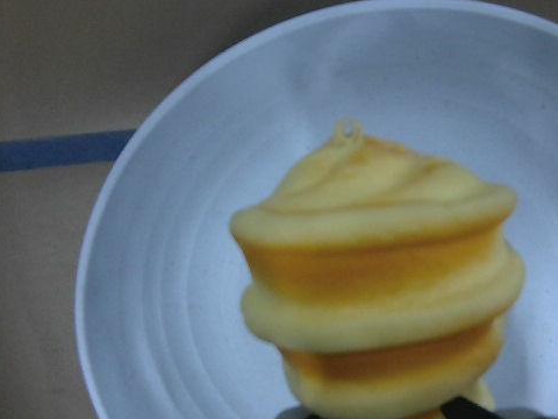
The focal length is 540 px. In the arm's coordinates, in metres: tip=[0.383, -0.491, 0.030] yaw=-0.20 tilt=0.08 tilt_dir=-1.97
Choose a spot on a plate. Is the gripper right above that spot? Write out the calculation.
Plate: at (486, 86)
Going straight down, the gripper lands at: (367, 331)
Gap right in the image: about 0.038 m
Gap up in the image: about 0.084 m
Image right, in the arm's axes = (cos(yaw), sin(yaw)) = (cos(-0.20), sin(-0.20)) = (0.980, -0.199)
Image up, in the arm's axes = (-sin(yaw), cos(yaw)) = (0.199, 0.980)
Move = gap right * image right + gap up * image up = 0.038 * (0.980, -0.199) + 0.084 * (0.199, 0.980) = (0.054, 0.075) m
Target = tip + move = (0.383, -0.491) + (0.054, 0.075) = (0.437, -0.416) m
Length of the move = sqrt(0.054^2 + 0.075^2) = 0.092 m
Lined up (within 0.02 m)? 0.092 >= 0.02, so no
